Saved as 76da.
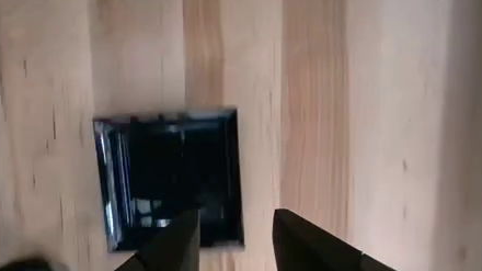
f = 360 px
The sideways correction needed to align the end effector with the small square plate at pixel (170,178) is 2.9 cm left.
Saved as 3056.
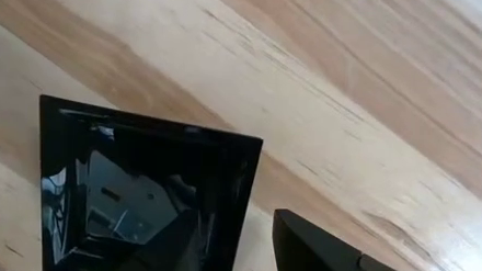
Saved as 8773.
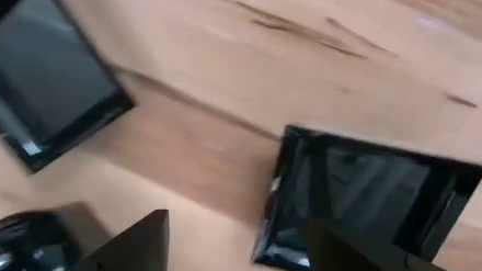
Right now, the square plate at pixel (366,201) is 5.7 cm from the gripper tips.
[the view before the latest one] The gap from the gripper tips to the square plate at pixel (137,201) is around 3.6 cm.
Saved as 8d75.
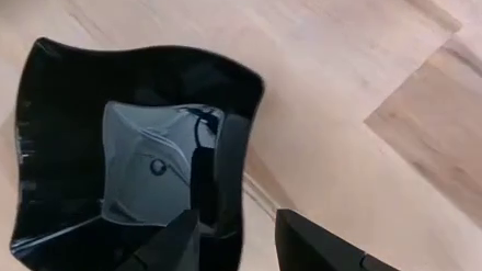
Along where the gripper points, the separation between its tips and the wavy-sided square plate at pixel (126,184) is 3.4 cm.
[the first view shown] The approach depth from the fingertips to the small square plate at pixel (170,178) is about 6.2 cm.
